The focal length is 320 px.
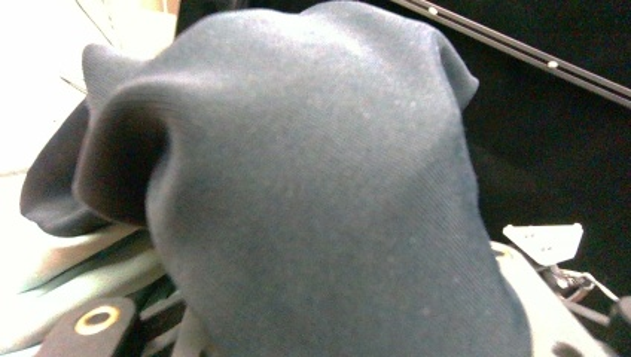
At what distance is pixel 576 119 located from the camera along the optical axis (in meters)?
0.970

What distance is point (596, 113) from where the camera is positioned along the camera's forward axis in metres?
0.948

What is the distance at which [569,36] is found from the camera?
921 millimetres

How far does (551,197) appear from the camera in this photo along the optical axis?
1.059 m

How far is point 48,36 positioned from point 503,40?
1710 millimetres

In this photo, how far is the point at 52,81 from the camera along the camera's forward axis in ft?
4.655

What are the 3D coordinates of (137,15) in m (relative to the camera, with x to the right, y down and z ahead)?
(-0.833, -0.764, 1.498)

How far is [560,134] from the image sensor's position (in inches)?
39.26

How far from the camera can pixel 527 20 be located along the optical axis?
37.01 inches

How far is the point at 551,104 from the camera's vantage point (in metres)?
0.986

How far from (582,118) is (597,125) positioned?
0.044 metres

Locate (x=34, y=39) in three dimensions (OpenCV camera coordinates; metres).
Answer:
(-1.128, -0.561, 1.290)

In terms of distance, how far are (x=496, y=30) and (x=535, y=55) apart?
137 mm

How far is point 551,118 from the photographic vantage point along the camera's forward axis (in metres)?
0.995

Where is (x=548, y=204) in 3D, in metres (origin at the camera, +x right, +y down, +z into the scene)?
(0.775, 0.086, 1.068)

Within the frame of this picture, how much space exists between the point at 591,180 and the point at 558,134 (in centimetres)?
17.6
